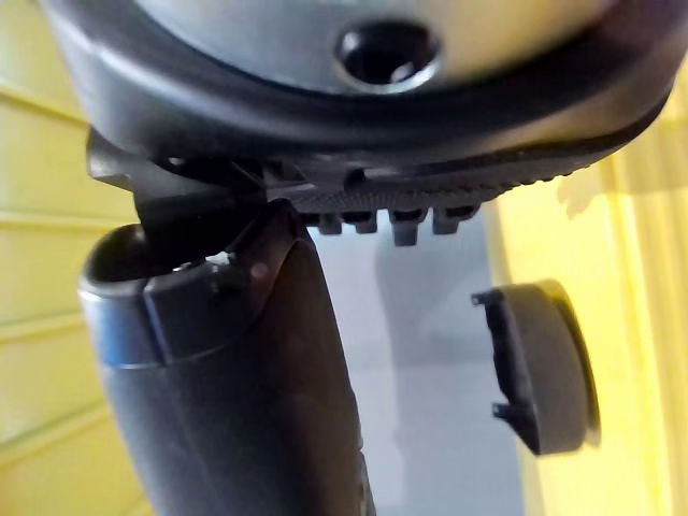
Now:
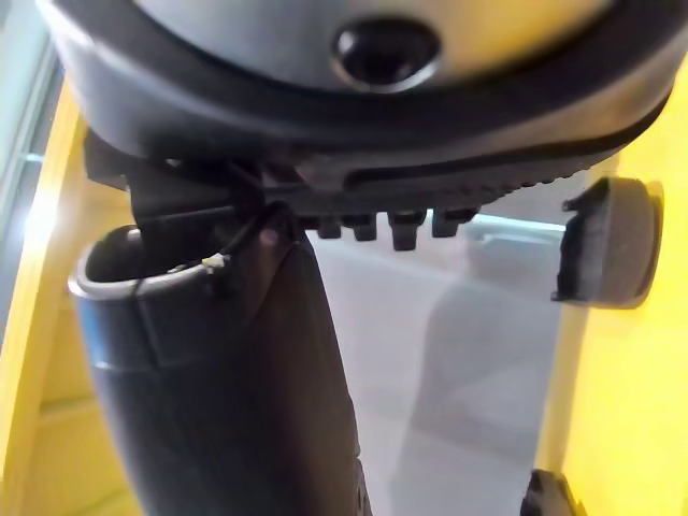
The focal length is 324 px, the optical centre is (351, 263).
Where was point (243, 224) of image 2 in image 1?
on the gripper
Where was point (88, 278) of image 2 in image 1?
on the gripper
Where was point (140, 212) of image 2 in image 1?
on the gripper
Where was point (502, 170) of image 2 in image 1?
on the gripper
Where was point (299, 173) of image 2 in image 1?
on the gripper
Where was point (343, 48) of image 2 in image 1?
moved
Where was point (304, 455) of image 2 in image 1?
on the gripper
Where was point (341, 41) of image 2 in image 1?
moved
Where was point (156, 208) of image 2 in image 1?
on the gripper
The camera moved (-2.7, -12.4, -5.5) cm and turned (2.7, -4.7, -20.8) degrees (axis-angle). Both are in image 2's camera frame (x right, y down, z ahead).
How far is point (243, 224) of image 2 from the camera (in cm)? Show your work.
Same point in image 1: it moves with the camera, so can't triangulate
Estimated depth: about 6.2 cm
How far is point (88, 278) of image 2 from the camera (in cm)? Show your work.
Same point in image 1: it moves with the camera, so can't triangulate
Estimated depth: about 5.2 cm
